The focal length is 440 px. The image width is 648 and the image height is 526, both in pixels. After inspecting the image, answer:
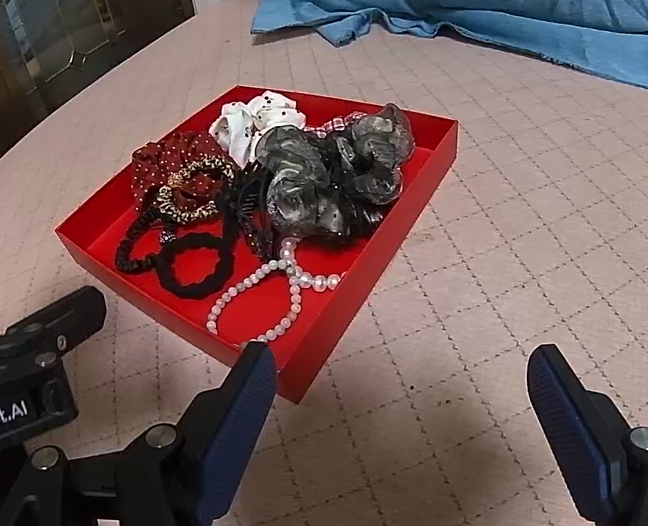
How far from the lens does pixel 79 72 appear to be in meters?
0.941

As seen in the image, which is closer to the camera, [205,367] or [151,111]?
[205,367]

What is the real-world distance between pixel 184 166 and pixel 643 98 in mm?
467

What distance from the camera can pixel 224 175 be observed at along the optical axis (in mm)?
310

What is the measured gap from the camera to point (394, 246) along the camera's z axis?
10.63 inches

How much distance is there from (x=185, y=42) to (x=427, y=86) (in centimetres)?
49.3

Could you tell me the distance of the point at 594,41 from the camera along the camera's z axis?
16.08 inches

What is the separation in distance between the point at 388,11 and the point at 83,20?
2.774 ft

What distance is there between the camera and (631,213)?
0.259m

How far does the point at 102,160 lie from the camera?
0.442 m

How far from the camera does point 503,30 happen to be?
47.8 cm

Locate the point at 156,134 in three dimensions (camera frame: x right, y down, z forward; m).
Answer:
(-0.195, -0.140, 0.454)

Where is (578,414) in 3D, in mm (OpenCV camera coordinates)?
(51, 33, 75)

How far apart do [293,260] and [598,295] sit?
0.189m

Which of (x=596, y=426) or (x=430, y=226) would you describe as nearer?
(x=596, y=426)

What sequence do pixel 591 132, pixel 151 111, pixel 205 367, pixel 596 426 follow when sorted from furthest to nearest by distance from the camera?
1. pixel 151 111
2. pixel 591 132
3. pixel 205 367
4. pixel 596 426

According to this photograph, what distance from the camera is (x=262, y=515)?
180mm

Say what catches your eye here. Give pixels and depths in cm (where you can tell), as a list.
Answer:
- pearl bracelet (275,292)
- shallow red tray (409,199): 27.1 cm
- black hair tie (193,274)
- grey gauzy scrunchie (331,178): 26.0 cm
